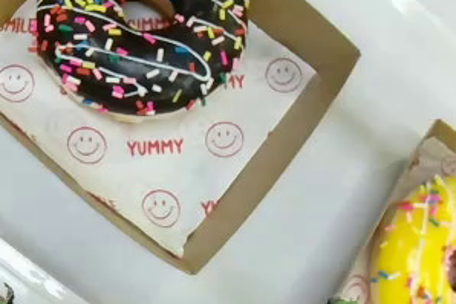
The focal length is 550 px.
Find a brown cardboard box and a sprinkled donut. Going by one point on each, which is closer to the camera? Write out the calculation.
Brown cardboard box: at (279, 9), depth ~ 25.3 cm
Sprinkled donut: at (123, 71), depth ~ 21.7 cm
Compare the depths: 21.7 < 25.3
Answer: sprinkled donut
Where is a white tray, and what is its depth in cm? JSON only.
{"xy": [453, 52], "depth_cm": 28.5}
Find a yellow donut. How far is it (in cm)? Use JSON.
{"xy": [450, 271], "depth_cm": 24.2}
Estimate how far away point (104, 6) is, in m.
0.22
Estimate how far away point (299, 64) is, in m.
0.27
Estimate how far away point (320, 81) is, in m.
0.25
